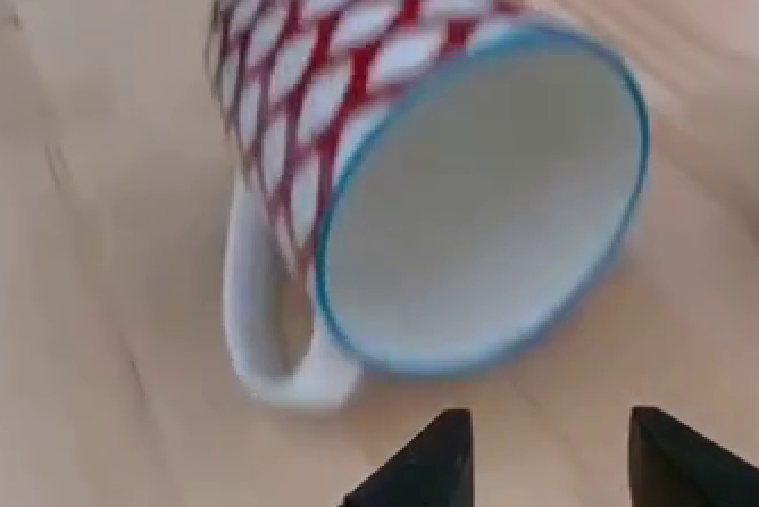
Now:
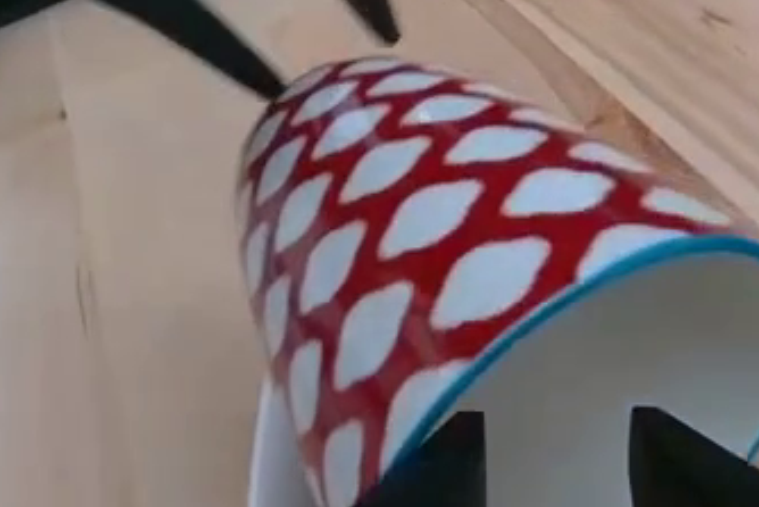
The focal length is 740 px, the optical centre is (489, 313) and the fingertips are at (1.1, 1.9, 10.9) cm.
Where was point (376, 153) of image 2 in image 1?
out of view
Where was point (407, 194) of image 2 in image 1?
[347, 13]
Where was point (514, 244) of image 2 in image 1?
[422, 33]
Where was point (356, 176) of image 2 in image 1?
[309, 1]
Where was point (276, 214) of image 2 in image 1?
[245, 41]
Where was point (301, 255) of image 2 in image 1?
[269, 63]
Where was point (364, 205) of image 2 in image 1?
[316, 20]
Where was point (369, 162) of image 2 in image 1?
out of view
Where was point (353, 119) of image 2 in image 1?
out of view
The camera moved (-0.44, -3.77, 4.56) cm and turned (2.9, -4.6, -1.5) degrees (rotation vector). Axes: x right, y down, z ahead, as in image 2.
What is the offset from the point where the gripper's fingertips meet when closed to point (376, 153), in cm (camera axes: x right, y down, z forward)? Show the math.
Match in image 1: out of view, so can't triangulate
Depth by eye ≈ 11.9 cm
Right of the camera = (x − centre x) × depth / focal length = (376 − 489) × 11.9 / 740 = -1.8 cm
Down from the camera = (y − centre y) × depth / focal length = (153 − 313) × 11.9 / 740 = -2.6 cm
From the fingertips = (right, down, depth) − fingertips = (-1.8, -2.6, 11.9) − (1.1, 1.9, 10.9) = (-2.9, -4.5, 1.0) cm
Between the fingers? no
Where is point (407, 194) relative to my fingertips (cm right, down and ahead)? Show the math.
Match in image 1: (347, 13)
Lens distortion: small
Corrected for the turn = (347, 13) rotated by (-2.9, 4.6, 1.5) degrees = (417, 56)
Parallax in y = 56 − 194 = -138 px
Pixels from centre = 56 − 313 = -257 px
Depth = (focal length × move down − pixels from centre × move ahead) / parallax = (740 × (-3.77) − (-257) × 4.56) / (-138) = (-2789.8 − (-1171.92)) / (-138) = -1617.88 / (-138) = 11.7 cm
Right of the camera = (x − centre x) × depth / focal length = (407 − 489) × 11.7 / 740 = -1.3 cm
Down from the camera = (y − centre y) × depth / focal length = (194 − 313) × 11.7 / 740 = -1.9 cm
From the fingertips = (right, down, depth) − fingertips = (-1.3, -1.9, 11.7) − (1.1, 1.9, 10.9) = (-2.4, -3.8, 0.8) cm
Between the fingers? no
